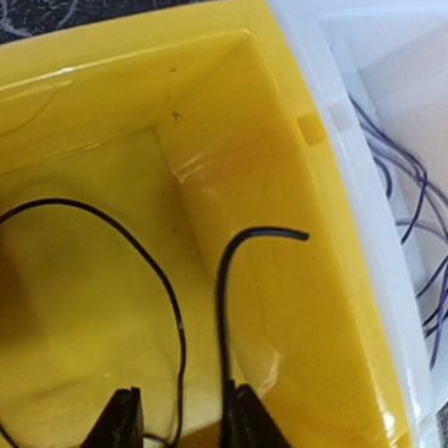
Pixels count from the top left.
From the wrist camera's point of view, how high or low is the yellow bin located at x=174, y=119 relative to the gripper's aim?
Shift 0.049 metres up to line up.
how far forward along the gripper's pointing direction is the yellow bin located at x=174, y=119 relative to the finger tips
Around 0.075 metres forward.
